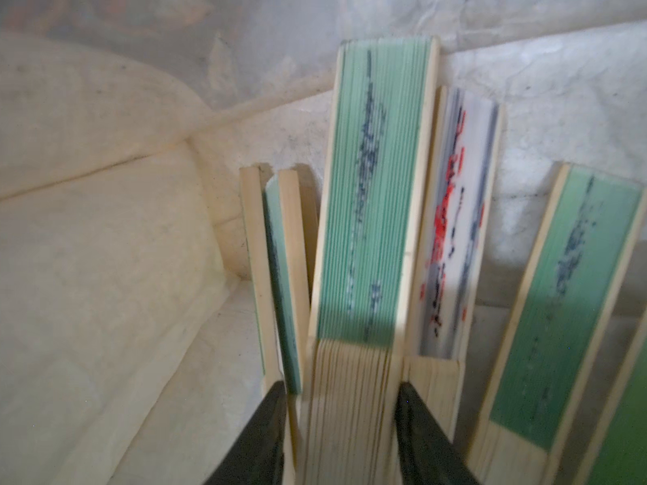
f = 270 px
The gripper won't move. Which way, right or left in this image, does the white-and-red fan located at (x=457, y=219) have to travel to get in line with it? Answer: Left.
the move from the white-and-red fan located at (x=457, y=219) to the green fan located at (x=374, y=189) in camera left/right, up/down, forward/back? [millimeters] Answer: Left: 34 mm, up: 9 mm, back: 9 mm.
